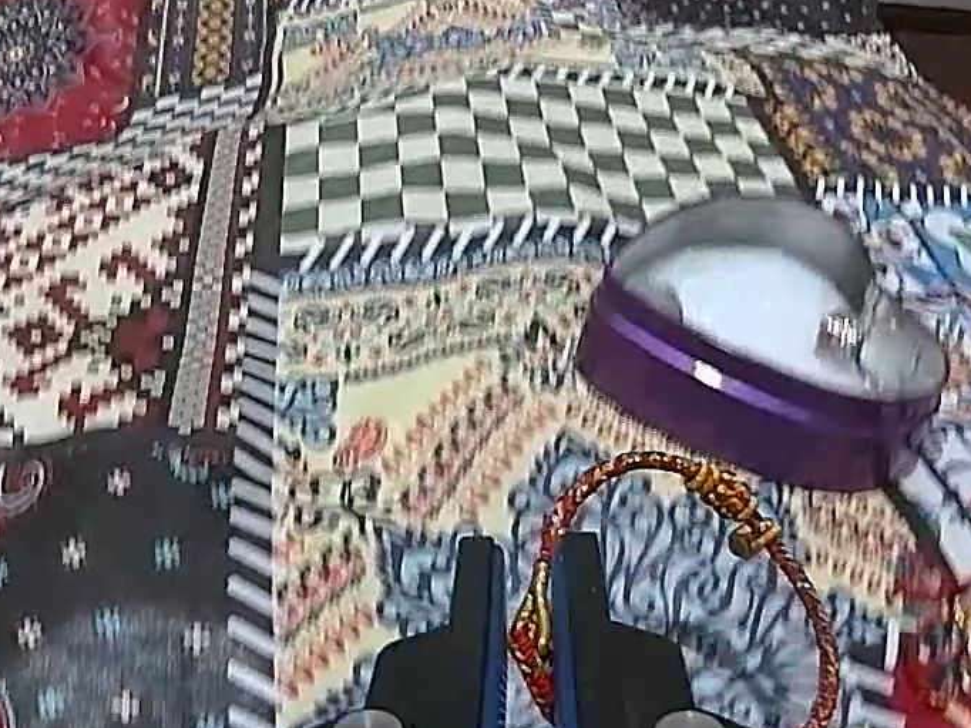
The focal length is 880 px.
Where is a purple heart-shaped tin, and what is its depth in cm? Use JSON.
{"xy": [760, 366], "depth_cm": 20.9}
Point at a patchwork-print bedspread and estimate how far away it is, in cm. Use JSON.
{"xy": [77, 309], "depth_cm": 24.8}
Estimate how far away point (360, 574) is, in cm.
19.7
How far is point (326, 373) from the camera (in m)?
0.249
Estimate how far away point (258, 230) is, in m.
0.288
